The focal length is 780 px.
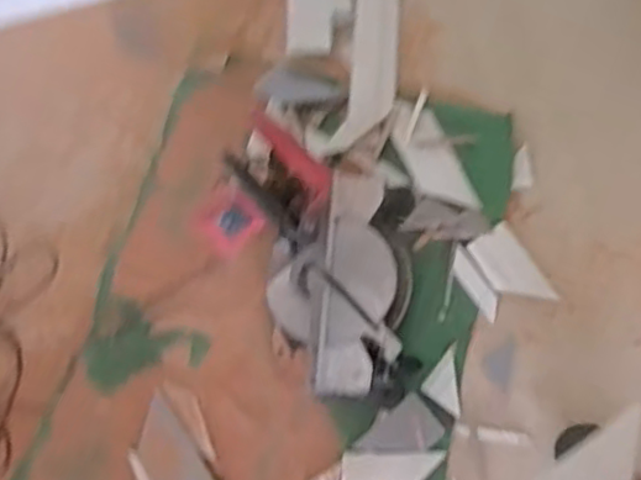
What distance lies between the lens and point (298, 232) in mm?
1487

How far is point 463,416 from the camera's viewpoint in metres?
1.417

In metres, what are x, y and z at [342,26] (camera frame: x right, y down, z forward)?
(0.058, -0.466, 1.715)

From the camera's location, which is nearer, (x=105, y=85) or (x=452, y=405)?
(x=452, y=405)

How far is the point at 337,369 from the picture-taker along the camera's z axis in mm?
1425

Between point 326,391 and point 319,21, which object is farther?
point 319,21

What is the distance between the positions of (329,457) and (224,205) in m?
0.503

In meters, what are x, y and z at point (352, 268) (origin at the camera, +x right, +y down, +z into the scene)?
(0.067, 0.054, 1.464)

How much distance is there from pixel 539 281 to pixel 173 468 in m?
0.768

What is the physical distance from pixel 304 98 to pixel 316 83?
4.3 cm

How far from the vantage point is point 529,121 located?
1576 mm

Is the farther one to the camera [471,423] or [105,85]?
[105,85]

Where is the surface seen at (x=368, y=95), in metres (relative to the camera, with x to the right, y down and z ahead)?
(0.111, -0.308, 1.666)

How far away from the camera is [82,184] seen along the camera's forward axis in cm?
172.8

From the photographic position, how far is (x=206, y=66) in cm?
172.8

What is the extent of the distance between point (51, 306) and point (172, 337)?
0.251 metres

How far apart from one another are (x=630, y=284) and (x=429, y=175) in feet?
1.522

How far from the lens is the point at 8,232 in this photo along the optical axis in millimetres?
1688

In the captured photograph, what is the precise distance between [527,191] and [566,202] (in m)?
0.081

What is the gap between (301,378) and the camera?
148.6 cm

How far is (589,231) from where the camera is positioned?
1.478 m
